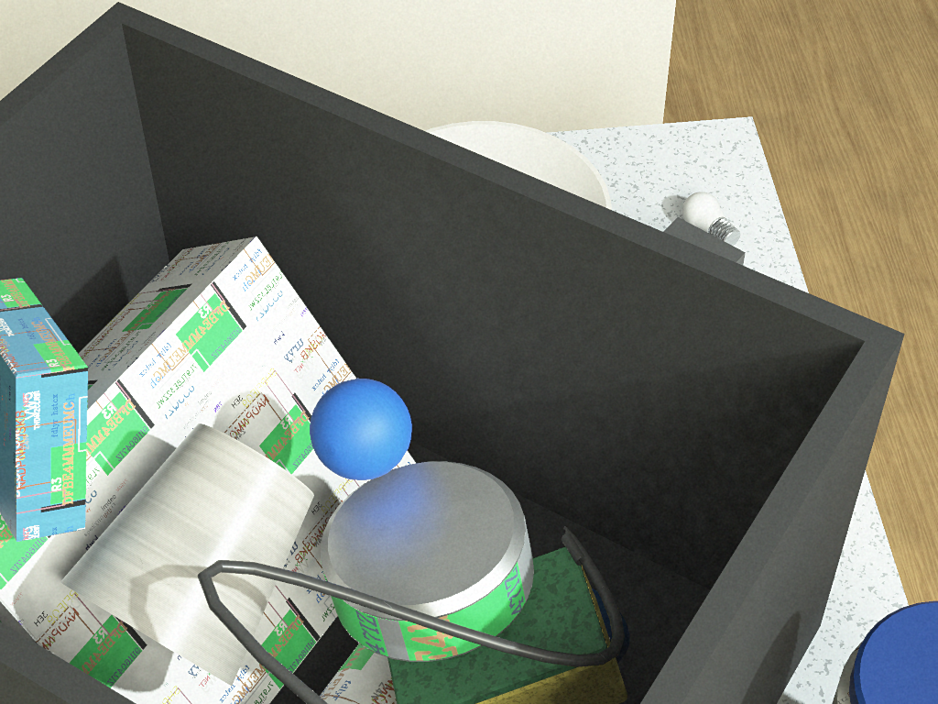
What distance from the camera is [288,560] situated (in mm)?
789

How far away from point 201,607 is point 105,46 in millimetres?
288

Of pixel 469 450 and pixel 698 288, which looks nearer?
pixel 698 288

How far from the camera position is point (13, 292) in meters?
0.696

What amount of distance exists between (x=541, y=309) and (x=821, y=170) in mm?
1510

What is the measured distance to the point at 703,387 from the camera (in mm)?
751

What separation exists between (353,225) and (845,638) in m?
0.314

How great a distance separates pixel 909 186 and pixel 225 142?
5.022 ft

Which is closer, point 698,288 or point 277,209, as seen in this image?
point 698,288

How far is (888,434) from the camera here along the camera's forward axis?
1934 millimetres

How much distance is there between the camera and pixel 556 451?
84.8 centimetres

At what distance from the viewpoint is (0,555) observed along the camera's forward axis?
2.265 ft

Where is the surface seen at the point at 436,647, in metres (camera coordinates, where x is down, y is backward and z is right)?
(0.117, -0.680, -0.013)

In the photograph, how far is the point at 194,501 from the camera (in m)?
0.671

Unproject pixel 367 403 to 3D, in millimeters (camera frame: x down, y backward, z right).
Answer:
(21, -702, -41)

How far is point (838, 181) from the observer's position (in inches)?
86.57

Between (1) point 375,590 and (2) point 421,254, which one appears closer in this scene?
(1) point 375,590
